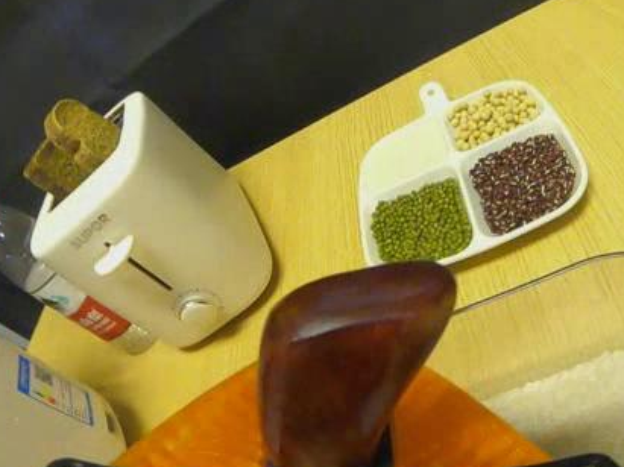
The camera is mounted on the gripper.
- Tell me the distance from the camera to the dark wooden spoon near <345, 366>. (in millimeters)
- Looks like 74 millimeters.
- What is the depth value of the cooker near <3, 426>? (in millimeters)
- Looks like 213 millimeters.
- From the camera, how far is the white toaster near <154, 244>? (in millimeters)
- About 299 millimeters.
- Which lies at a shorter distance from the camera: the surface at <146, 140> or the surface at <310, 446>?
- It looks like the surface at <310, 446> is nearer.
- Estimate the true distance between the surface at <146, 140> and the cooker near <3, 426>. (in millimeters)
- About 227 millimeters.
